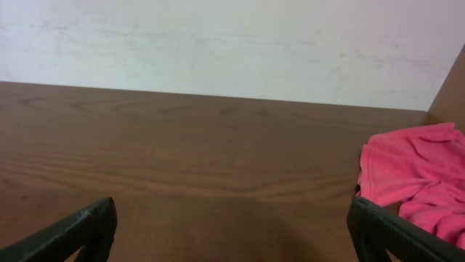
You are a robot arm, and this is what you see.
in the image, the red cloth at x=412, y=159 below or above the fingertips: above
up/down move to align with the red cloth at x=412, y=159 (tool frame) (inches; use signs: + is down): 5.3
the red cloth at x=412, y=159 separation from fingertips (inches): 16.5
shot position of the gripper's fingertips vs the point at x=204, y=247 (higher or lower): higher
